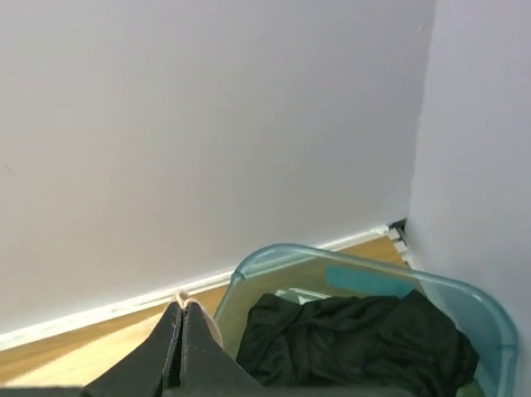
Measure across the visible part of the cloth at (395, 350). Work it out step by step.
Physical span: about 30.8 cm
Opposite edges: (249, 316), (475, 369)
Apparent span = sqrt((475 - 249)^2 + (369 - 316)^2) = 232 px
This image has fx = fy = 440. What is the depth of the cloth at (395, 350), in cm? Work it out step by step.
Distance from the camera = focal length * physical span / apparent span = 440 * 30.8 / 232 = 58.4 cm
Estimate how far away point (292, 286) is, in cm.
70.2
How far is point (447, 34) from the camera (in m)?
0.48
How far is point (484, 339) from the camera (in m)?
0.55
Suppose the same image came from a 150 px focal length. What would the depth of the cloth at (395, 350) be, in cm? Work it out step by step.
Distance from the camera = focal length * physical span / apparent span = 150 * 30.8 / 232 = 19.9 cm
